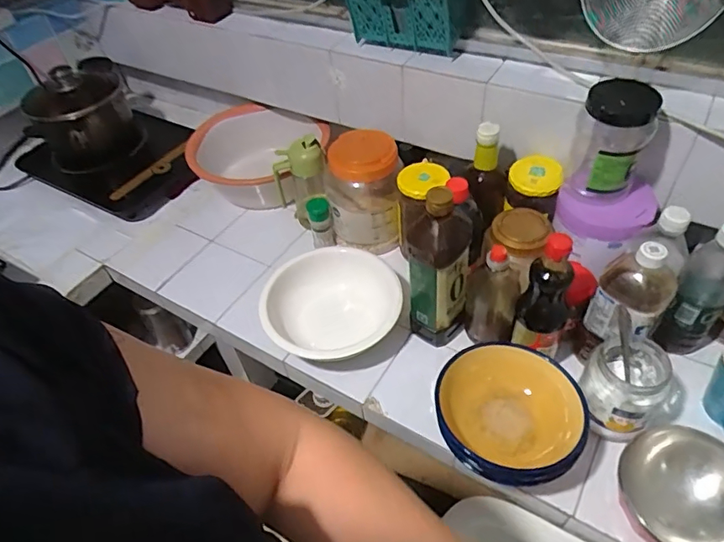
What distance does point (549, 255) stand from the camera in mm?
578

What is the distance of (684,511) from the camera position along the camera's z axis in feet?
1.850

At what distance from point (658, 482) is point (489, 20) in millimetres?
709

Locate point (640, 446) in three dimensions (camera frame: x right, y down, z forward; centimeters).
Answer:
(32.9, 20.8, 59.1)

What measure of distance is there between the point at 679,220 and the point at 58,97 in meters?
1.226

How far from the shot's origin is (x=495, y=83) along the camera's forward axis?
788mm

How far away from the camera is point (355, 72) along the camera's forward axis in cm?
90.5

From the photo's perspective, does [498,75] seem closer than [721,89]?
No

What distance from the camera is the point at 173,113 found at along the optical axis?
4.522 feet

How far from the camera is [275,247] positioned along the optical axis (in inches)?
38.25

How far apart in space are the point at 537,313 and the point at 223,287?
21.61 inches

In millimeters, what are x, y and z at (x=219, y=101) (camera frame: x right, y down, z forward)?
(-349, -415, 1227)

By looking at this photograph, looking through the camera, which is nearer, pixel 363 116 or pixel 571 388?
pixel 571 388

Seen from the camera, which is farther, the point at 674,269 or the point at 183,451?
the point at 674,269

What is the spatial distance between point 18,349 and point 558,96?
777 millimetres

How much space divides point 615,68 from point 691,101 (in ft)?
0.377

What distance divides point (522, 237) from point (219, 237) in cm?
58.4

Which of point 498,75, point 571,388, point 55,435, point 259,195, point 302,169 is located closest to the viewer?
point 55,435

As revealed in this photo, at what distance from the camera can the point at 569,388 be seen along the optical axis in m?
0.618

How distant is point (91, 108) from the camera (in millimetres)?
1060

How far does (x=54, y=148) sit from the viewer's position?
1100 millimetres

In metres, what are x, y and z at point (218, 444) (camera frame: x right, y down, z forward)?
(-0.082, 0.099, 0.286)

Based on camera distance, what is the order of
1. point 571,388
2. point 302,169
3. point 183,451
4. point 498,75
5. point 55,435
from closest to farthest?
point 55,435 → point 183,451 → point 571,388 → point 498,75 → point 302,169
